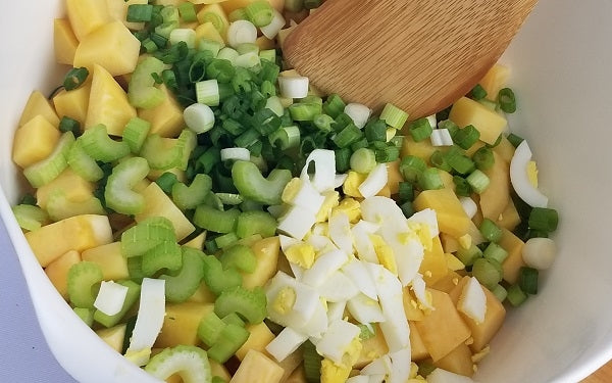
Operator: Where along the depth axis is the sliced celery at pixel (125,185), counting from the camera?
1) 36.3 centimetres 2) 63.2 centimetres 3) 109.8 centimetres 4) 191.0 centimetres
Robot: 1
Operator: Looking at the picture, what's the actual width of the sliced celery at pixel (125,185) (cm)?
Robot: 1.4 centimetres
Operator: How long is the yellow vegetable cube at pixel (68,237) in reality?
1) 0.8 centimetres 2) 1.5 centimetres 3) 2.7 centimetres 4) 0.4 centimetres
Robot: 3
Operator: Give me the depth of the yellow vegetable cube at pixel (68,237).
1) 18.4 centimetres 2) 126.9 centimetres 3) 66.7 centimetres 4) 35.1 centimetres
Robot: 4
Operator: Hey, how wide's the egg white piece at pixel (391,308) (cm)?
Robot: 0.7 centimetres
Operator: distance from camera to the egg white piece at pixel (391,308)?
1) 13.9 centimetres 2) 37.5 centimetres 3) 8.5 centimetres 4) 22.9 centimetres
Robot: 2
